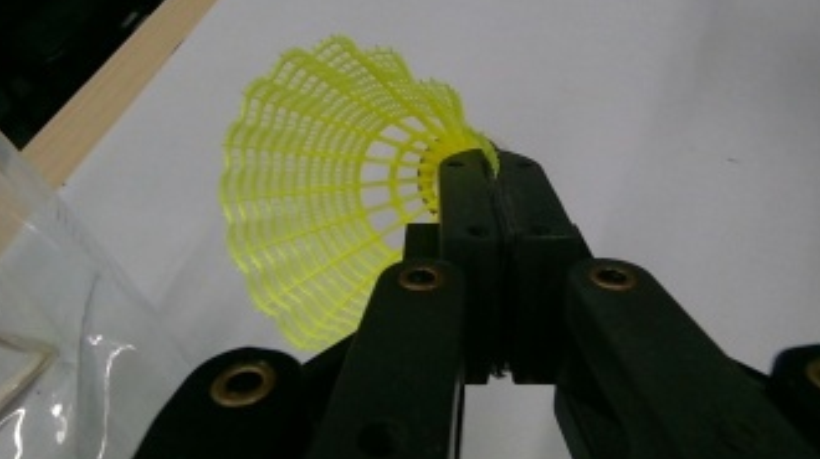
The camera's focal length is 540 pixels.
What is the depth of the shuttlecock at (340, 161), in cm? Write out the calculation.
Physical span ≈ 7.4 cm
Edges: (242, 274), (414, 78)
Span in pixels = √((414 - 242)² + (274 - 78)²) = 261 px
Depth = focal length · physical span / span in pixels = 540 · 7.4 / 261 = 15.3 cm
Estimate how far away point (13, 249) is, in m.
0.32
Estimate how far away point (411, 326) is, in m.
0.07
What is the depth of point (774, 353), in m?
0.21
